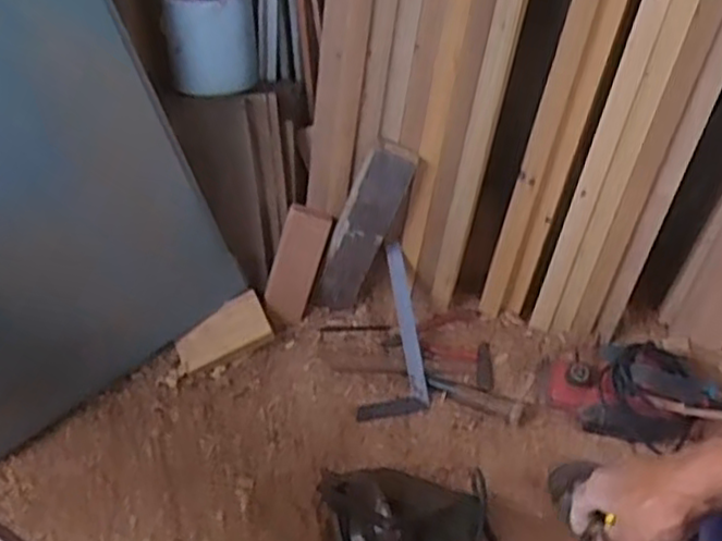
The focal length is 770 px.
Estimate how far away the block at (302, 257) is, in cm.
142.0
